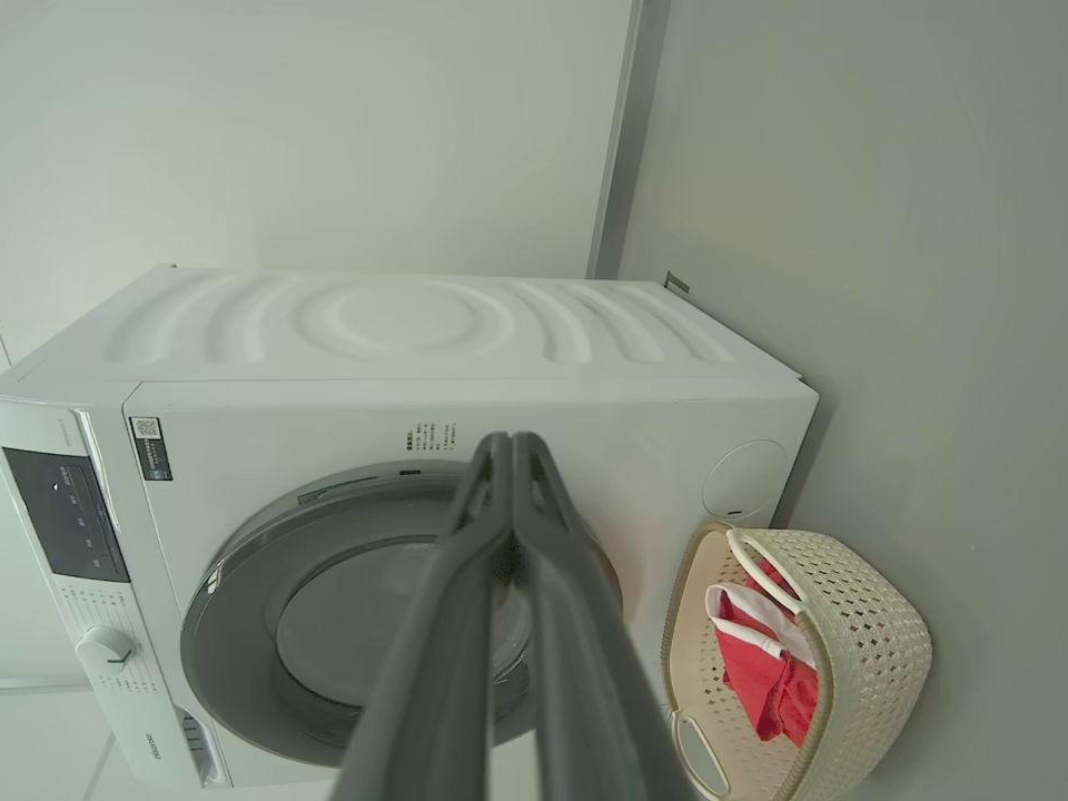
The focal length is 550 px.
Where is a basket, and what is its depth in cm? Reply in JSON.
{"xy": [861, 624], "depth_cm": 44.3}
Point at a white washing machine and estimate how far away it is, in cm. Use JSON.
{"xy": [238, 429], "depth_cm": 50.8}
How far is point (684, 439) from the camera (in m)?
0.546
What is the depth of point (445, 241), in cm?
106.8
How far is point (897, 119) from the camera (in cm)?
51.8
